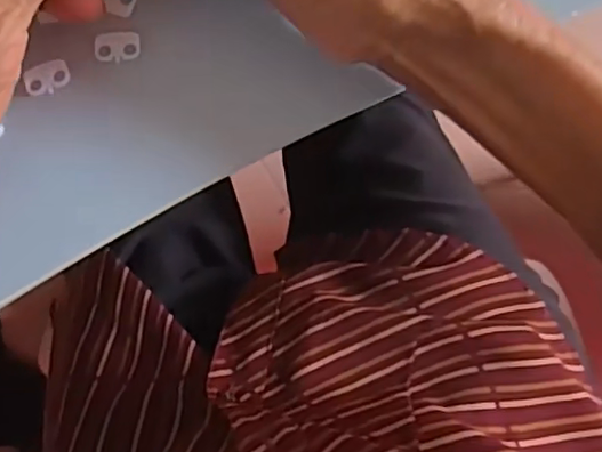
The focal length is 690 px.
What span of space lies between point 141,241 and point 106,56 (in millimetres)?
230

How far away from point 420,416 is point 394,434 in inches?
0.97

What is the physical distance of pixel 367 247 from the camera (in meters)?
0.483

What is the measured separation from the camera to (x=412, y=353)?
0.424 metres

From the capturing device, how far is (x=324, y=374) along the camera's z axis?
41.0cm

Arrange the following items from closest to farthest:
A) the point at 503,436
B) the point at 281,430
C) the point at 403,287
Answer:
the point at 281,430 < the point at 503,436 < the point at 403,287

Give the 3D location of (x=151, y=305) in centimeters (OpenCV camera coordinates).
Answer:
(-9.7, 5.0, 43.9)

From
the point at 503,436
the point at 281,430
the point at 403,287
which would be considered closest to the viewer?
the point at 281,430

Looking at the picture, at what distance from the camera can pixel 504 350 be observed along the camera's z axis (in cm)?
43.0

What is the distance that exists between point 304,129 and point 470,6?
9.2 cm

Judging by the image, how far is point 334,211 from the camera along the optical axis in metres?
0.505

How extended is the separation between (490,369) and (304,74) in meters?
0.224

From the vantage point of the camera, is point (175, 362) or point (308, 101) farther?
point (175, 362)

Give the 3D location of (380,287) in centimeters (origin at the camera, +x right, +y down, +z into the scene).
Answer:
(4.7, 3.7, 45.0)

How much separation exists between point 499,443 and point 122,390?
207 mm

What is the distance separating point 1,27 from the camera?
18.4 centimetres

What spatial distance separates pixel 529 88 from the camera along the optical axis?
0.232 m

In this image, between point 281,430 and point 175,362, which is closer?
point 281,430

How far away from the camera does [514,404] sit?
41.7cm

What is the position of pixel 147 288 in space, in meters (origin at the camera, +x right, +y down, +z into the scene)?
(-0.101, 0.040, 0.447)

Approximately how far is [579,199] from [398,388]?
0.189 metres

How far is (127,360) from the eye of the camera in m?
0.422

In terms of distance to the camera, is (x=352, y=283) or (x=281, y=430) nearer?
(x=281, y=430)
